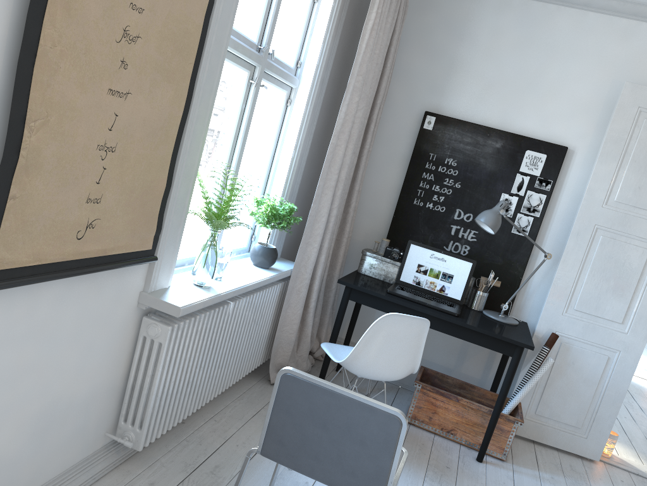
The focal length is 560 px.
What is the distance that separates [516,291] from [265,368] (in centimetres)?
170

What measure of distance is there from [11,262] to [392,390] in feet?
9.66

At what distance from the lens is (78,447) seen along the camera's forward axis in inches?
82.1

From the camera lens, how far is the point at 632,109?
3.36 meters

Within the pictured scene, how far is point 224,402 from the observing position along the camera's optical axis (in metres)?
3.08

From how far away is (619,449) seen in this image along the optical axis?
4.05m

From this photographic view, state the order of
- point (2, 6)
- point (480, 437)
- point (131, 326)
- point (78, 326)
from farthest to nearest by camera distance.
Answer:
point (480, 437) > point (131, 326) > point (78, 326) > point (2, 6)

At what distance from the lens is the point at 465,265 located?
3508mm

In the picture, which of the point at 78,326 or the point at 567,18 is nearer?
the point at 78,326

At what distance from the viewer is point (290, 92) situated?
3178 millimetres

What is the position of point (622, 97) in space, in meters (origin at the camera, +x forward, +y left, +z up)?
(3.36, -1.80, 0.93)

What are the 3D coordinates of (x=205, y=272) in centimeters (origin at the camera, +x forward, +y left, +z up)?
(241, 51, -8)

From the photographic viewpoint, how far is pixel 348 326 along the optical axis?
3.95 metres

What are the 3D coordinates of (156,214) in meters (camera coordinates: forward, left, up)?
(2.02, 0.60, 0.14)

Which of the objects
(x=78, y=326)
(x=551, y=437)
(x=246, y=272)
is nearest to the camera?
(x=78, y=326)

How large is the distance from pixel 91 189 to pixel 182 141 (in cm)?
49

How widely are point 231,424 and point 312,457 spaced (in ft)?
3.94

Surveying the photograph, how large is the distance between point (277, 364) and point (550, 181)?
2.11 metres

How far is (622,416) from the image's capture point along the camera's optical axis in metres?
4.85

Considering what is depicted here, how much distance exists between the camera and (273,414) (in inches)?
70.3

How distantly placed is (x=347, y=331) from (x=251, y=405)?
3.39 ft

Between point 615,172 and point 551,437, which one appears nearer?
point 615,172

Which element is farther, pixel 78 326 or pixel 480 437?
pixel 480 437
